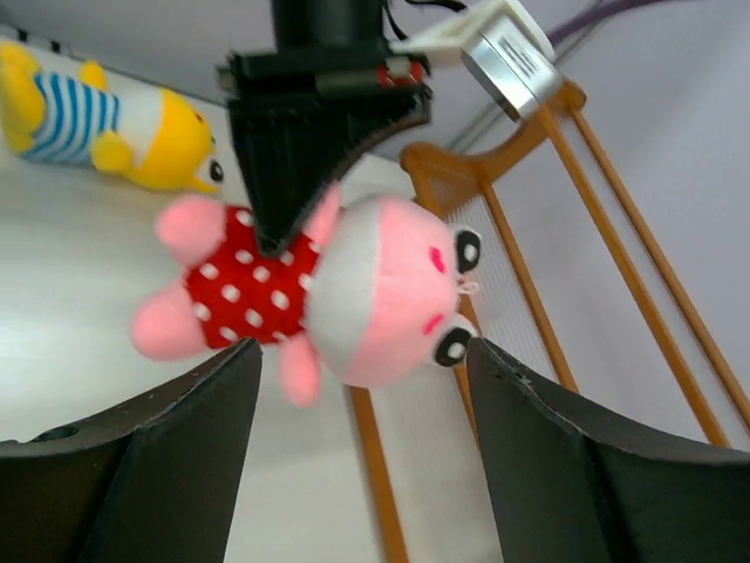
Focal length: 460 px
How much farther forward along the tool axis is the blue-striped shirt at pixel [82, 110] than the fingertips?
290 millimeters

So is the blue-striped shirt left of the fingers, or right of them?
Left

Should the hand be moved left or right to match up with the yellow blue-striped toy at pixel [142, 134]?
Left

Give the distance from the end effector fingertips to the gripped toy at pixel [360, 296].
86 millimeters

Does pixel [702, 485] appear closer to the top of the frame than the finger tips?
No

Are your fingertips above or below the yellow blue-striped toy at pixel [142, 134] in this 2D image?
Below

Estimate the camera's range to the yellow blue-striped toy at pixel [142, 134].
419 millimeters

